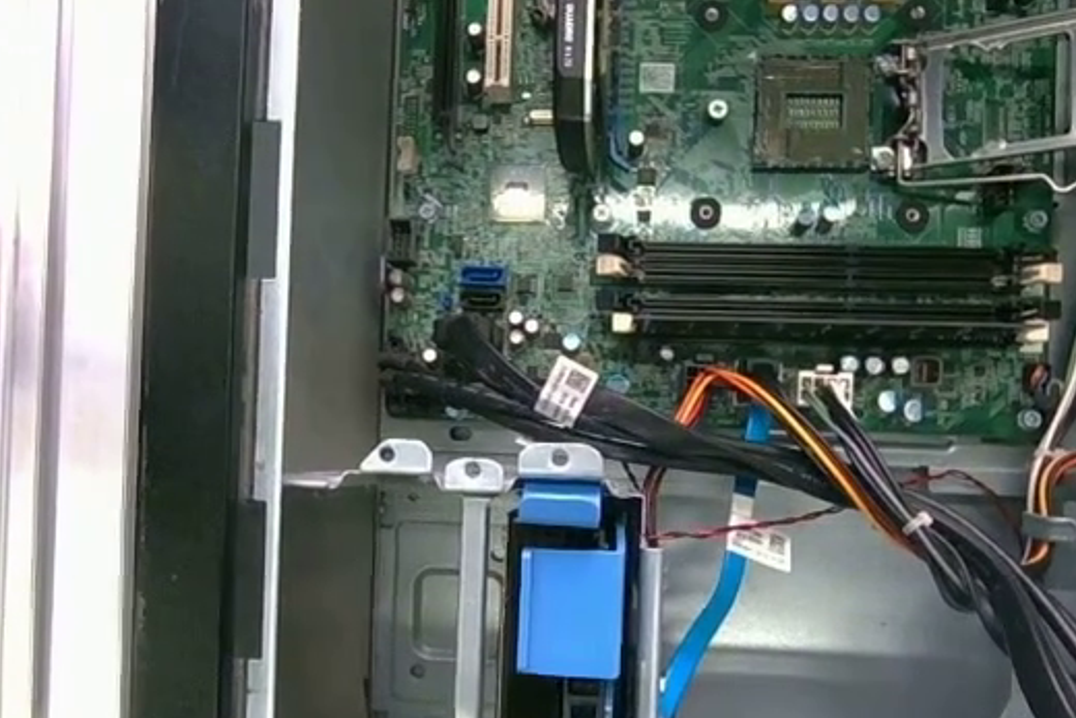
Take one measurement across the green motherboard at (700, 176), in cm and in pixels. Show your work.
Actual size ≈ 24.0 cm
Edge pixels: (397, 158), (1051, 198)
Apparent size = sqrt((1051 - 397)^2 + (198 - 158)^2) = 655 px
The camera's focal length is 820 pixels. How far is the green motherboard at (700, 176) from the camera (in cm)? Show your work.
Depth = focal length * actual size / apparent size = 820 * 24.0 / 655 = 30.0 cm
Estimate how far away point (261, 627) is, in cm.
16.4
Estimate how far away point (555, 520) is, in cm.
16.6
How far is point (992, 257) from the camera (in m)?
0.289
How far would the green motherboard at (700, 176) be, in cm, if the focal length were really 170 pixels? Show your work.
Depth = focal length * actual size / apparent size = 170 * 24.0 / 655 = 6.2 cm
